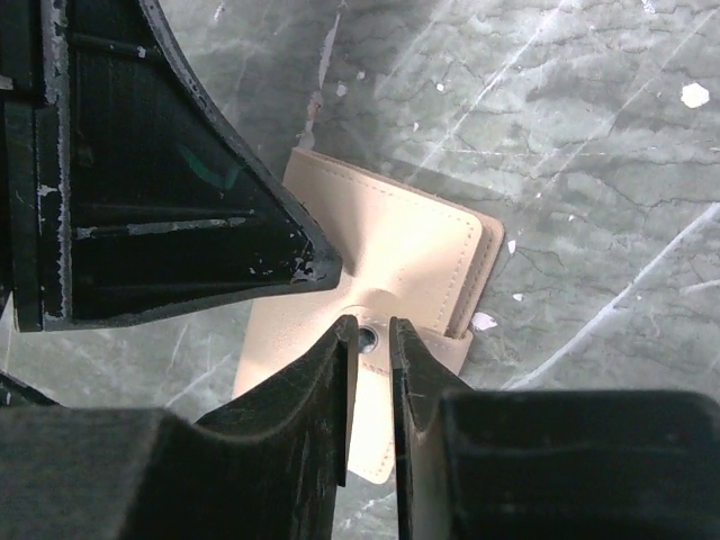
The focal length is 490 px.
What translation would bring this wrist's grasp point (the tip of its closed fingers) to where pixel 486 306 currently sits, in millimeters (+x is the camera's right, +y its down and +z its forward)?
(41, -5, 22)

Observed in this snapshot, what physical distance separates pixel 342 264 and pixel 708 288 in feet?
0.377

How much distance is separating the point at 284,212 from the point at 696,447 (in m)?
0.124

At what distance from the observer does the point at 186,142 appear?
0.122m

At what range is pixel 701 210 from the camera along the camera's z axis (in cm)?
14.0

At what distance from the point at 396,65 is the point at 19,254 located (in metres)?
0.123

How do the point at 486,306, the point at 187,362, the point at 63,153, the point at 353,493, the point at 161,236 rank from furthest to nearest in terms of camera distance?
the point at 187,362
the point at 353,493
the point at 486,306
the point at 161,236
the point at 63,153

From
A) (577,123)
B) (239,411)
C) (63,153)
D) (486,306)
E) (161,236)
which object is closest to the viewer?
(239,411)

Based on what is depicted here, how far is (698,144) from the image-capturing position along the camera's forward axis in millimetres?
137

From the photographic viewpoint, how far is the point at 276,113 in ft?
0.612

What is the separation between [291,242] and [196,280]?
29mm

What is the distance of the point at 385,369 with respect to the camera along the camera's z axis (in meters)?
0.171

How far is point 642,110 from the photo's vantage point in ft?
0.461

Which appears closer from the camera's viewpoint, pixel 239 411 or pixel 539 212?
pixel 239 411

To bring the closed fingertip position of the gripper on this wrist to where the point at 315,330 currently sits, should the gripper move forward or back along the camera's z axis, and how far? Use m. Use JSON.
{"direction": "forward", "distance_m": 0.036}

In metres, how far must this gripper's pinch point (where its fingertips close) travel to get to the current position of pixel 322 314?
0.038

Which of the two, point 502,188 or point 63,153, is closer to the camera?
point 63,153

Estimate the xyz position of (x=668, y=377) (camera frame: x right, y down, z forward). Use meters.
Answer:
(0.101, 0.035, 0.153)

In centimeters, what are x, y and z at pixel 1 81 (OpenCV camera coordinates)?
(-6.5, -3.4, 9.3)

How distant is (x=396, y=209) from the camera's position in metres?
0.162

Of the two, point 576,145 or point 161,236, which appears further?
point 576,145

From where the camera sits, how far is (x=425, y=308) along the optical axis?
166 mm

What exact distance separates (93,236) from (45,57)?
0.121ft

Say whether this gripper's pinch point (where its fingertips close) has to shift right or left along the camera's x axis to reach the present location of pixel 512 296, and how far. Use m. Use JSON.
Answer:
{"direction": "right", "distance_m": 0.049}

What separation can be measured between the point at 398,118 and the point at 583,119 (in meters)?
0.061

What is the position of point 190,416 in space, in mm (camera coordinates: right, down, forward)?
(-80, 69, 235)

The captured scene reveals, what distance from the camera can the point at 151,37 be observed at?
106 millimetres
